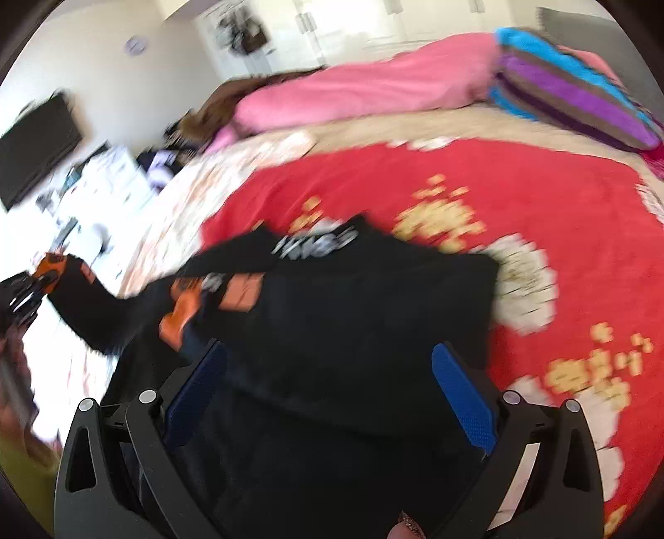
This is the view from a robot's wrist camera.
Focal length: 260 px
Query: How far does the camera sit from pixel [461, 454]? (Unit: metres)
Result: It's about 0.109 metres away.
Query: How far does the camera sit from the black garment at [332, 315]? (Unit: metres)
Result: It's about 0.211 metres away.
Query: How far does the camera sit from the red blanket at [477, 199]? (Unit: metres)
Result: It's about 0.261 metres away.
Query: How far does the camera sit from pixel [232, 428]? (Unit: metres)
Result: It's about 0.164 metres away.
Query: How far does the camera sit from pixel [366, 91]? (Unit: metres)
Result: It's about 0.560 metres away.
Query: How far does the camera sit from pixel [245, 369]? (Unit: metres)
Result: It's about 0.198 metres away.
